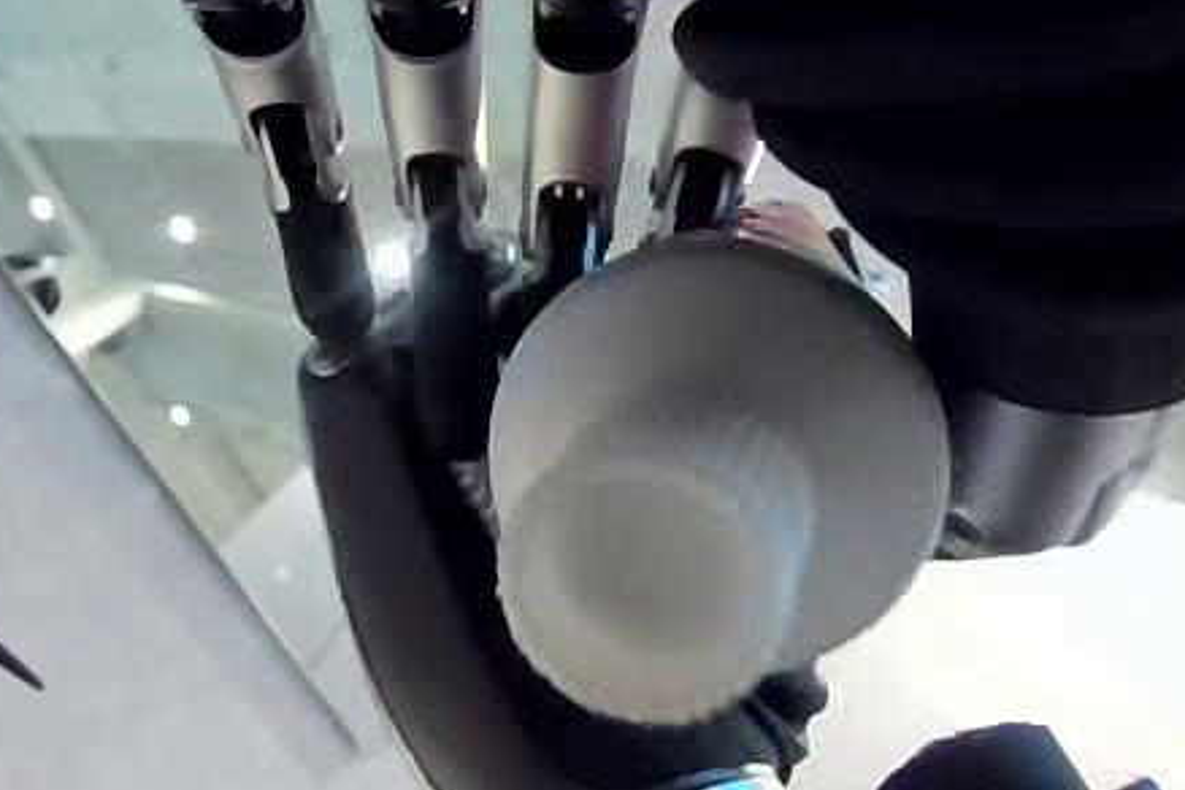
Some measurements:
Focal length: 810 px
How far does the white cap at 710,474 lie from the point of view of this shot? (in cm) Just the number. 7.0
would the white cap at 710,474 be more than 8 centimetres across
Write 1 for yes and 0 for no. 0
